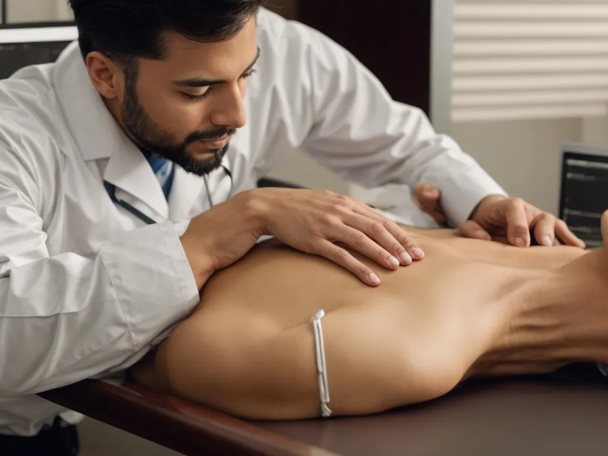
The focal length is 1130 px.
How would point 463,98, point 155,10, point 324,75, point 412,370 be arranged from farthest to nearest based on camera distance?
point 463,98
point 324,75
point 155,10
point 412,370

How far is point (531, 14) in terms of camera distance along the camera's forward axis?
3.20 meters

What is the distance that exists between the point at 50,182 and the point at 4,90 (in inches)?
6.9

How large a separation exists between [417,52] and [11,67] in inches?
48.3

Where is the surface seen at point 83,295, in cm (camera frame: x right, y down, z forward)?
(-27, 8, 138)

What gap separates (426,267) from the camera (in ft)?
4.89

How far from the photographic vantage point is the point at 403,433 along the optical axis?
126cm

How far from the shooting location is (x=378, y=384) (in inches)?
50.9

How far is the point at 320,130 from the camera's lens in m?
2.19

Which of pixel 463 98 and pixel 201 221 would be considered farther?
pixel 463 98

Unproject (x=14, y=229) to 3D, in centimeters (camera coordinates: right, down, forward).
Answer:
(-38, 0, 149)

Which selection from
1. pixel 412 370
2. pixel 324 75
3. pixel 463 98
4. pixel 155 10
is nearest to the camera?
pixel 412 370

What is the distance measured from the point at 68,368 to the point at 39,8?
6.54ft

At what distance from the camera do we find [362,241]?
1462 mm

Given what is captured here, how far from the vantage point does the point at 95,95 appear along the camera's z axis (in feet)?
5.62

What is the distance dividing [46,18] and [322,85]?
135cm

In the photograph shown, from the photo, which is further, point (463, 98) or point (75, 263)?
point (463, 98)

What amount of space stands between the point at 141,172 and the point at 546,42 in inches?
72.8

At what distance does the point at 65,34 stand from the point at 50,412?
2.53 ft

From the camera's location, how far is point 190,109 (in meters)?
1.63

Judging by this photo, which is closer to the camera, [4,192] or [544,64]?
[4,192]

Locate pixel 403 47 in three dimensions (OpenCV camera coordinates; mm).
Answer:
(270, -489, 3061)

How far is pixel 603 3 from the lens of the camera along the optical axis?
3.34m
